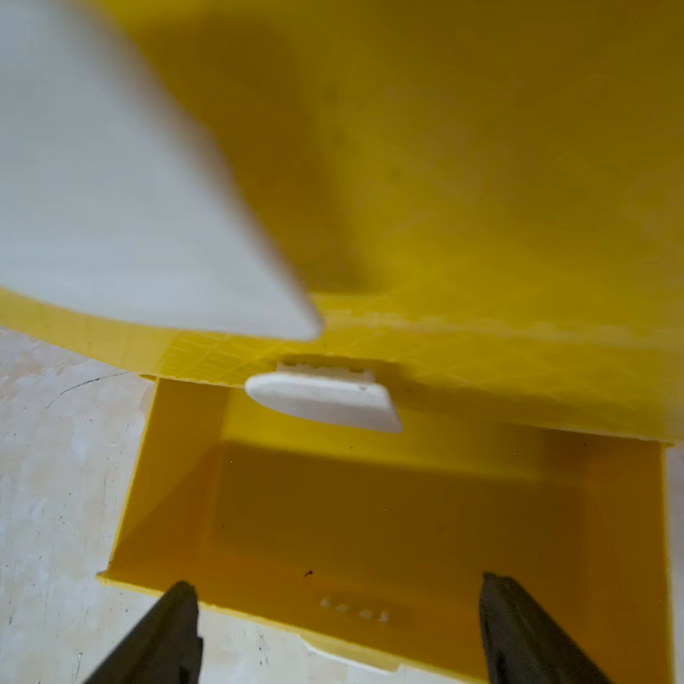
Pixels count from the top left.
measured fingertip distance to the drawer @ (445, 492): 4.4 in
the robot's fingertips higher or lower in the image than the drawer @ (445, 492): lower
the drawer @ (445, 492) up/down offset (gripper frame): down: 2.0 in
